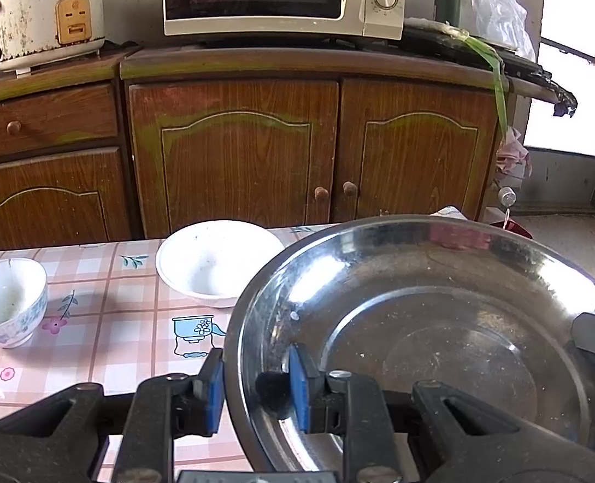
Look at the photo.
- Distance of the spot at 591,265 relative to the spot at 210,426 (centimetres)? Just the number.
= 189.4
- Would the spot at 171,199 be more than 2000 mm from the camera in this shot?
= No
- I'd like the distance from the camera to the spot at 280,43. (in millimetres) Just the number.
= 728
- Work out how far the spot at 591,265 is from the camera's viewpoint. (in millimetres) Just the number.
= 1450
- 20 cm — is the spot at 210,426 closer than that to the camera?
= Yes
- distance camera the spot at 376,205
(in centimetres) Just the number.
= 83.8
